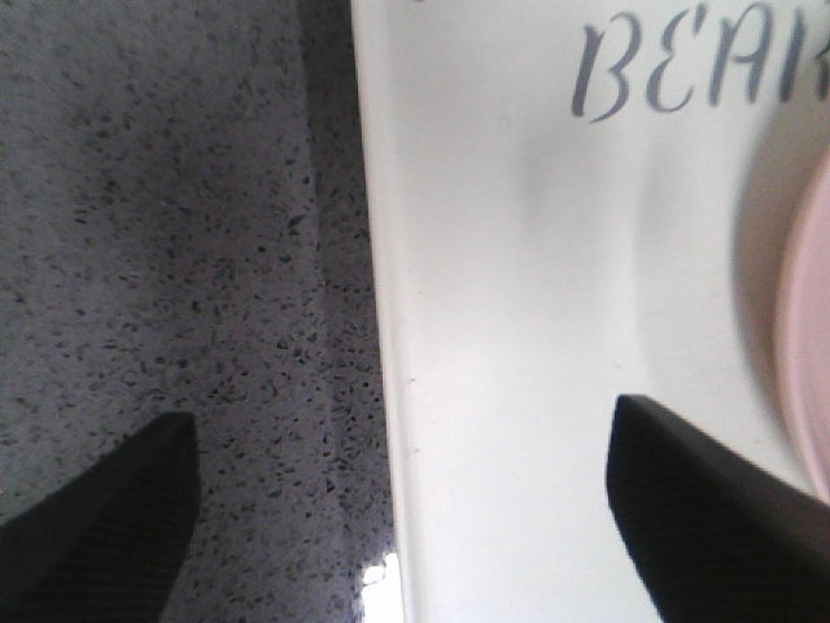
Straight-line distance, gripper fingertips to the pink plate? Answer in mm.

120 millimetres

